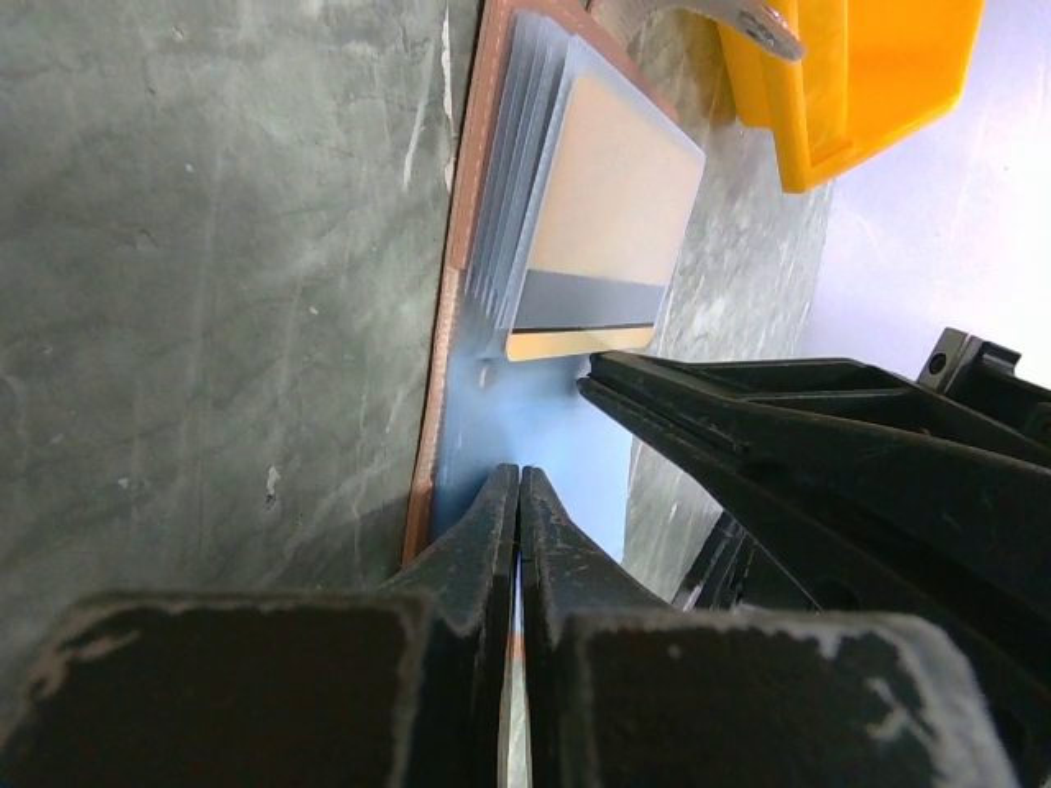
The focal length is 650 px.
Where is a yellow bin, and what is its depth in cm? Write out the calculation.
Pixel: (881, 69)
Endpoints: (734, 96), (959, 96)
Apparent size = 959 − 734 = 225 px
Real size ≈ 8.4 cm
Distance from the camera = focal length × real size / apparent size = 650 × 8.4 / 225 = 24.3 cm
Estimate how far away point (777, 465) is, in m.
0.14
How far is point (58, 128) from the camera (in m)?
0.07
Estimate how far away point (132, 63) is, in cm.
6.9
